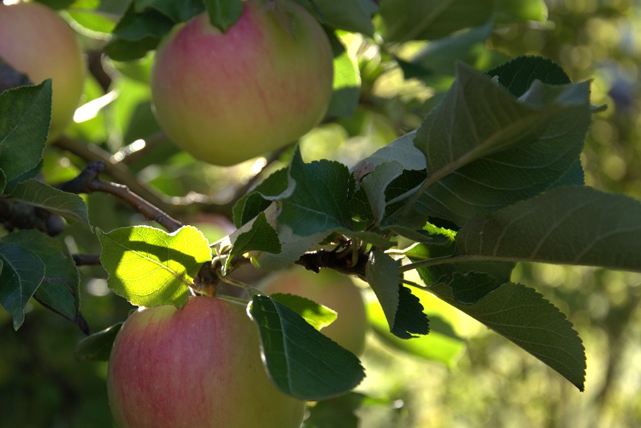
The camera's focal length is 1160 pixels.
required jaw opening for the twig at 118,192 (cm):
0.6
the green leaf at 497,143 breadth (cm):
5.2
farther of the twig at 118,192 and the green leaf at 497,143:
twig
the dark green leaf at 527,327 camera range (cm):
43.0
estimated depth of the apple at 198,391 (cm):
44.9
